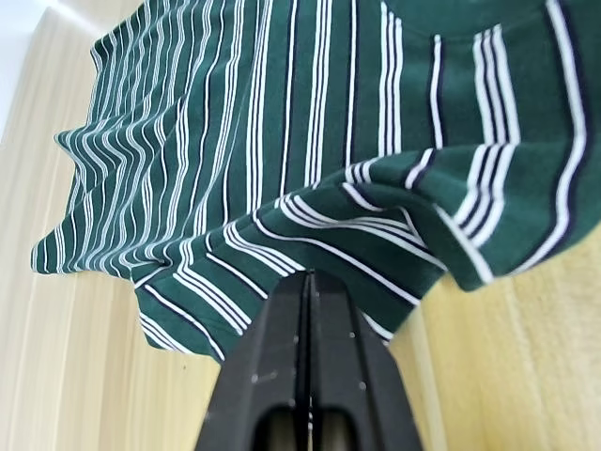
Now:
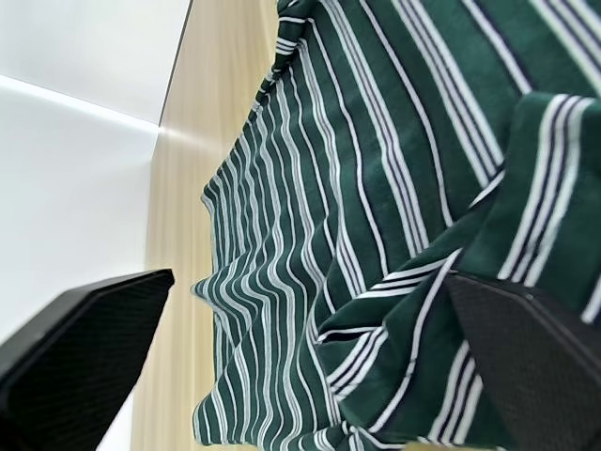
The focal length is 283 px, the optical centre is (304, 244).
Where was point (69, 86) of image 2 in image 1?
out of view
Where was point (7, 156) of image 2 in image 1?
out of view
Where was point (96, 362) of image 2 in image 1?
on the gripper
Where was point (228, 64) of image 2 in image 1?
out of view
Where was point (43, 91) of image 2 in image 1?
out of view
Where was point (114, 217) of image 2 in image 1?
out of view
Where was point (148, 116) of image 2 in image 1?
out of view
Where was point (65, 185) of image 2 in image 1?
out of view
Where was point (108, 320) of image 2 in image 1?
on the gripper
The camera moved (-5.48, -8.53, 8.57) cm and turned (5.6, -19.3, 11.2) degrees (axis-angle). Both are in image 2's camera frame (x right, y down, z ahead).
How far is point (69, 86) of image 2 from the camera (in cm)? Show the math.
In image 1: out of view, so can't triangulate
Estimated depth ≈ 69.6 cm
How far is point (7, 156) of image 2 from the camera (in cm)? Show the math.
In image 1: out of view, so can't triangulate
Estimated depth ≈ 60.3 cm
